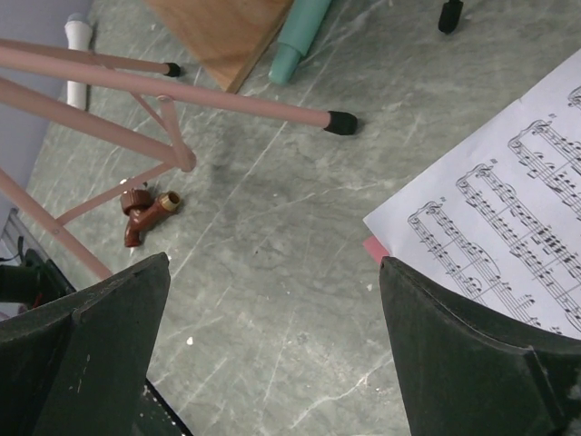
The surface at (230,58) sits 461 mm from the camera.
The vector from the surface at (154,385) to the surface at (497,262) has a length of 378 mm.
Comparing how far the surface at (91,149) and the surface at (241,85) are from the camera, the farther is the surface at (91,149).
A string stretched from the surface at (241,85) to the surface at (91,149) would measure 373 mm.
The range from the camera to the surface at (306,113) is 321 mm.
